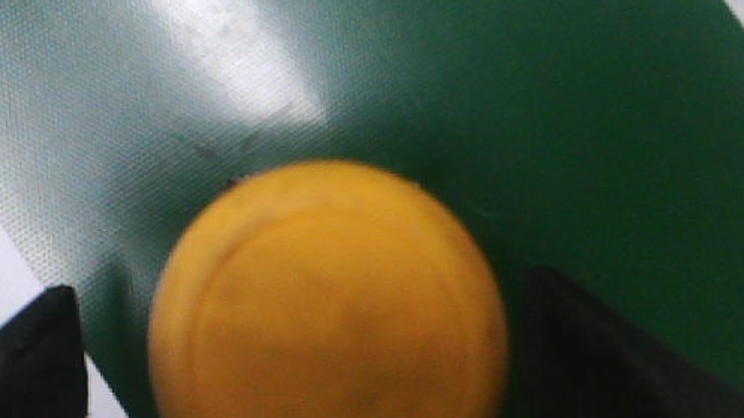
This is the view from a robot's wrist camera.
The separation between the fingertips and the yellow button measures 10 mm.
